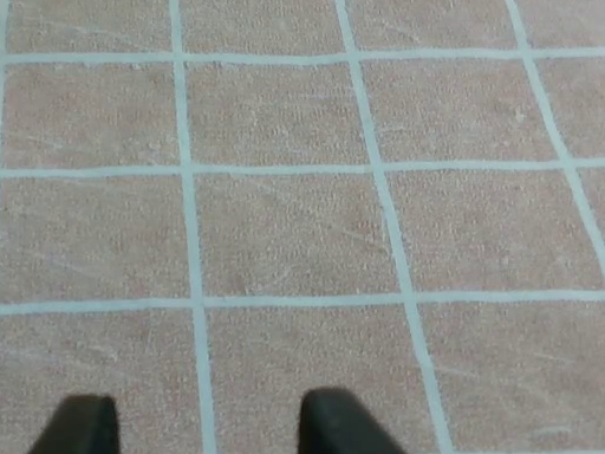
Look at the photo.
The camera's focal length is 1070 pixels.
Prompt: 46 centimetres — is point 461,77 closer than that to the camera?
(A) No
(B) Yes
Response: B

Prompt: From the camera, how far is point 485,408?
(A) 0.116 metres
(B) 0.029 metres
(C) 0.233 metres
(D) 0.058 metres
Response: C

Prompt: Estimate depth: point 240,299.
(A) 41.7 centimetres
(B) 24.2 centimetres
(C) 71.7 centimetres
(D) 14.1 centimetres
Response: B

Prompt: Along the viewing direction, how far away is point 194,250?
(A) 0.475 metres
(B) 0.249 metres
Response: B

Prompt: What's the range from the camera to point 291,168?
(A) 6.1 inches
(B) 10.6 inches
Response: B

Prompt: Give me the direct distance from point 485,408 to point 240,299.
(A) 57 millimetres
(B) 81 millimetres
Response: A

